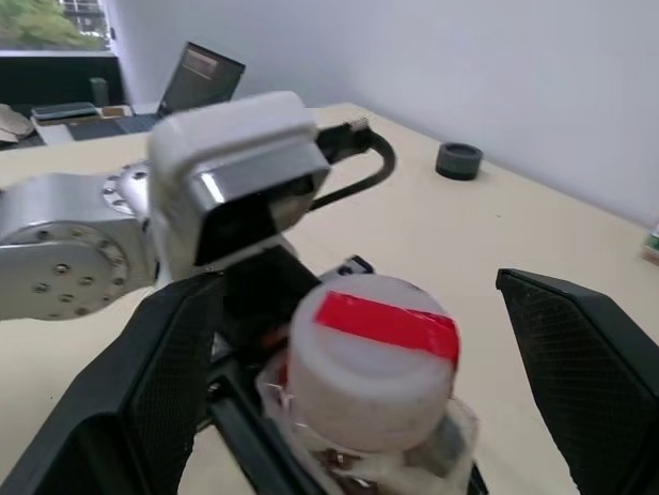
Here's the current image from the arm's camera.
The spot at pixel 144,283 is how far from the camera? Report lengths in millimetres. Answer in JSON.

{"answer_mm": 216}

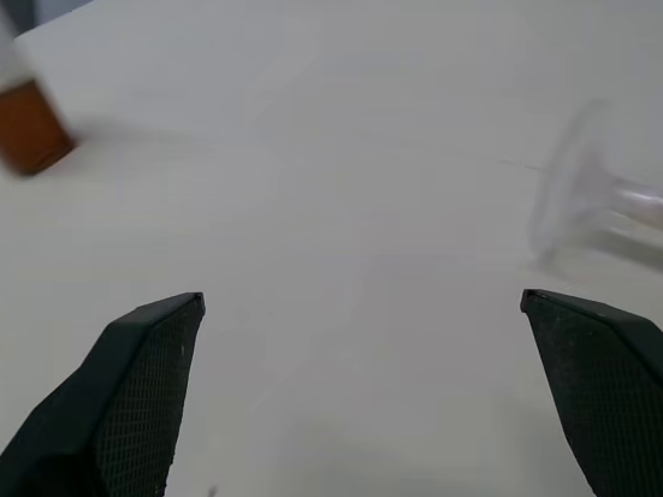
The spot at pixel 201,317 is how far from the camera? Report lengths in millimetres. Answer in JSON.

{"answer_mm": 101}

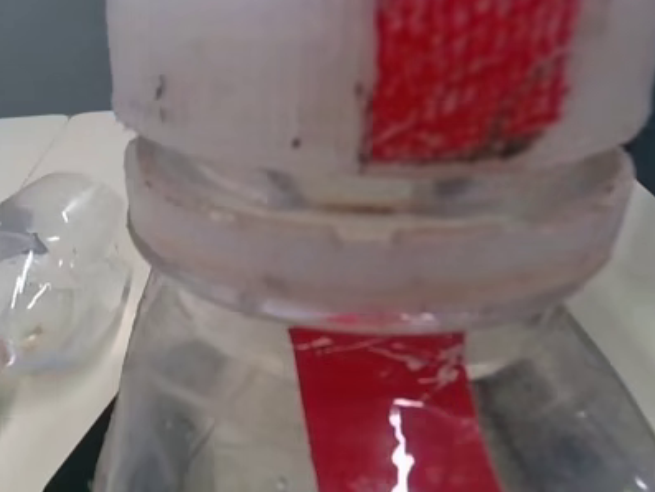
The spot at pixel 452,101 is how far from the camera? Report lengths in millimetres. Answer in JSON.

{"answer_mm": 88}

